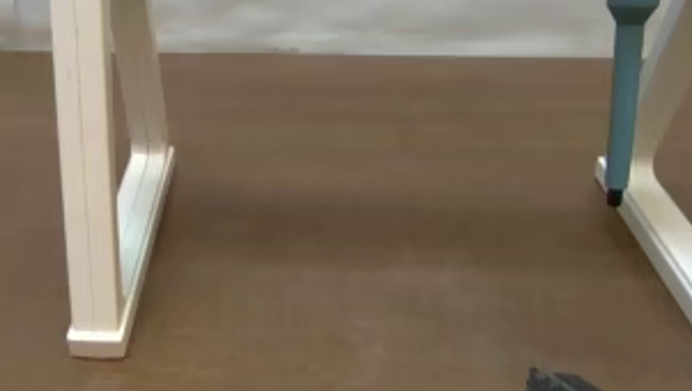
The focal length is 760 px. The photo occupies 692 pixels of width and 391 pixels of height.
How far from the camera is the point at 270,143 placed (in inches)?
19.92

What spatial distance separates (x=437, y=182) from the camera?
1.566ft

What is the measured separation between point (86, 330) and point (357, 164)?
217 mm

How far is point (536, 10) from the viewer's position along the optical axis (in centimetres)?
62.7

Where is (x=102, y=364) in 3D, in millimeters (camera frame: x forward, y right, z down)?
(333, -111, 77)

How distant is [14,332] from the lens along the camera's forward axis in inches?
13.58

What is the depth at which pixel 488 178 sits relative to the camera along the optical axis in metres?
0.486

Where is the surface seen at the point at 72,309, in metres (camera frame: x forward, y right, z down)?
(0.360, -0.135, 0.057)

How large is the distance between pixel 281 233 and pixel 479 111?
20.5 centimetres

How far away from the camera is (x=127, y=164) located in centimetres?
47.1

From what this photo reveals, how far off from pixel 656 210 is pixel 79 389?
1.030 feet

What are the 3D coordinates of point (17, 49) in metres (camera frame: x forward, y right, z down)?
(0.611, -0.284, -0.126)

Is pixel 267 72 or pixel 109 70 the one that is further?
pixel 267 72

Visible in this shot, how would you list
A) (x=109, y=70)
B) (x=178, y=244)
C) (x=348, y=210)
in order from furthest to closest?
(x=348, y=210), (x=178, y=244), (x=109, y=70)

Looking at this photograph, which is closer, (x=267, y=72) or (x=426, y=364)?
(x=426, y=364)

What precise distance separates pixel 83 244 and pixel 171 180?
149mm

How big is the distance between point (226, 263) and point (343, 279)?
6.2 cm

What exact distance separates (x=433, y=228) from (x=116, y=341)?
0.191 metres

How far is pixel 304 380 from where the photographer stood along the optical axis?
337mm

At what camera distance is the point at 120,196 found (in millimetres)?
417

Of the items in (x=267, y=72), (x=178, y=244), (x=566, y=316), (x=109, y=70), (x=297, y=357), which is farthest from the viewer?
(x=267, y=72)

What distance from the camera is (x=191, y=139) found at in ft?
1.650

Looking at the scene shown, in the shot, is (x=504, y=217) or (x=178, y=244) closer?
(x=178, y=244)
